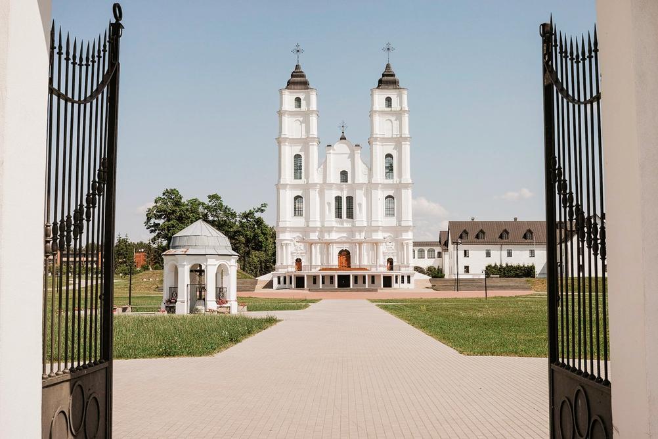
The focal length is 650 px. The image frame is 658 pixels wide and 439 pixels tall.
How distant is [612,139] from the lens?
166 inches

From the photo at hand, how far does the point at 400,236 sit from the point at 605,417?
64.3m

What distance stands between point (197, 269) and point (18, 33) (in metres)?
24.7

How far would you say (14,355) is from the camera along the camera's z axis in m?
3.91

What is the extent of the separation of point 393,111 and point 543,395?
62.0 meters

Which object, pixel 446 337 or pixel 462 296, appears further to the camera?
pixel 462 296

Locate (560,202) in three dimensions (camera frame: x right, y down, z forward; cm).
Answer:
(194, -14, 548)

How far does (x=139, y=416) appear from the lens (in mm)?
7953

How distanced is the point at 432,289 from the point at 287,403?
55.0 meters

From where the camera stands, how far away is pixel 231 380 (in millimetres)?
10594

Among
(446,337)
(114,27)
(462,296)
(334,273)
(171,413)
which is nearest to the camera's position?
(114,27)

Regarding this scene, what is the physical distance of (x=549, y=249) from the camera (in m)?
5.70

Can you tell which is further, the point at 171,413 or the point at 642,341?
the point at 171,413

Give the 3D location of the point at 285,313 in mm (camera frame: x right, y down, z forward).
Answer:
(-1894, 4150, 28828)

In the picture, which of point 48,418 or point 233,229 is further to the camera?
point 233,229

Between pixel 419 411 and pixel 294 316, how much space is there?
1902cm

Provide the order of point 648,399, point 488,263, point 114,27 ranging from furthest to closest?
1. point 488,263
2. point 114,27
3. point 648,399

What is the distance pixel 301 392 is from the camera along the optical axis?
955 centimetres

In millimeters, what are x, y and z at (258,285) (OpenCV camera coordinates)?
(-6962, 6509, 64562)

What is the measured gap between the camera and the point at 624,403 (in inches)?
159

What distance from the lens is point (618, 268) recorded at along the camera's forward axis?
4129 mm

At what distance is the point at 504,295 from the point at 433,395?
42660 mm

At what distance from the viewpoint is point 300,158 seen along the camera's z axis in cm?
6981
